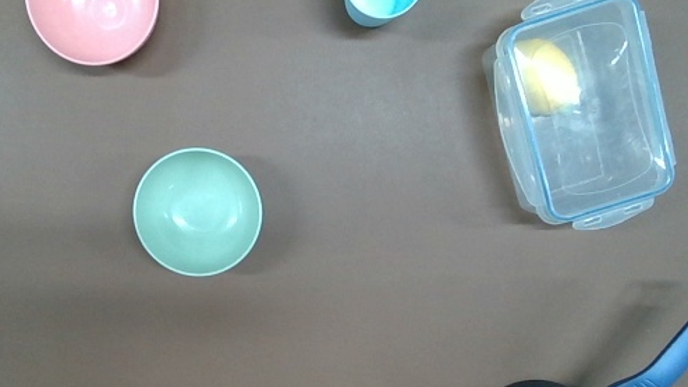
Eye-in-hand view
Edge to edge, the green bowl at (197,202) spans 13.6cm.
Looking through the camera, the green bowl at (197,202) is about 60.2cm away.
